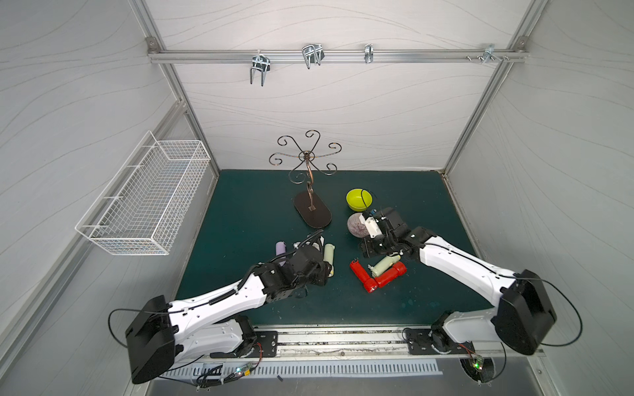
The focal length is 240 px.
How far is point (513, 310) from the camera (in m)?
0.410
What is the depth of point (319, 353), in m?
0.738
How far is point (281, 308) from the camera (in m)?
0.823
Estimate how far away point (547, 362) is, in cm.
72.8
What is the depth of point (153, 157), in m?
0.760
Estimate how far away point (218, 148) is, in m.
1.144
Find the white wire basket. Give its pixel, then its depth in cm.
(142, 209), 69.7 cm
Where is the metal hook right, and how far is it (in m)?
(489, 52), 0.779 m
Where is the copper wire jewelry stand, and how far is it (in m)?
(306, 155), 0.842 m
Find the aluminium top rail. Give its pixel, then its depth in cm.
(154, 56), 78.4 cm
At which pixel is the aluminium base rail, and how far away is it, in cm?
(416, 341), 74.9 cm
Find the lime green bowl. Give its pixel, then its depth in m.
(356, 198), 1.097 m
